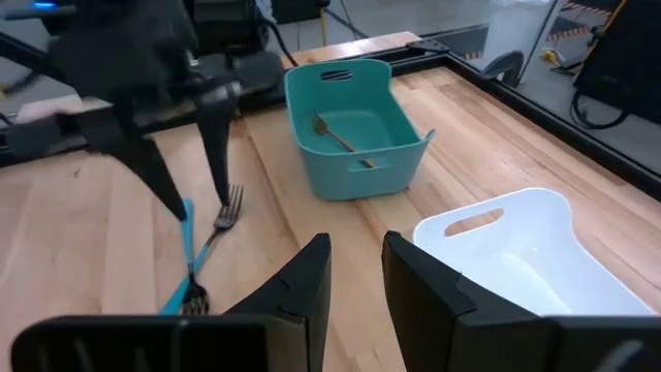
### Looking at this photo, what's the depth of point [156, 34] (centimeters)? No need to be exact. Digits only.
18

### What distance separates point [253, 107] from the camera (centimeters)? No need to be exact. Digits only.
52

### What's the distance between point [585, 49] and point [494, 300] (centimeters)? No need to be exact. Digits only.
332

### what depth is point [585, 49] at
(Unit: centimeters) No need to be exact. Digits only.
254

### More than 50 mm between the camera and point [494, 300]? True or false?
true

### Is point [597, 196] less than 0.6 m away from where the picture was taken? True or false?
true

